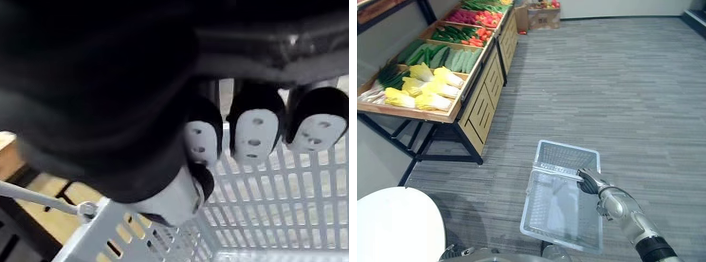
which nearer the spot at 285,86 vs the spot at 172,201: spot at 285,86
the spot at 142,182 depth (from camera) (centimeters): 7.4
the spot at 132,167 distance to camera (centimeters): 6.7
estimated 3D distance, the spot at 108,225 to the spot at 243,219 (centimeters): 17.4
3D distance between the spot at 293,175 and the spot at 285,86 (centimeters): 23.6
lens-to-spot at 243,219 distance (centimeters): 33.5
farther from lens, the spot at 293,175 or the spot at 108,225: spot at 293,175
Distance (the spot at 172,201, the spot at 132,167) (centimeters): 3.0
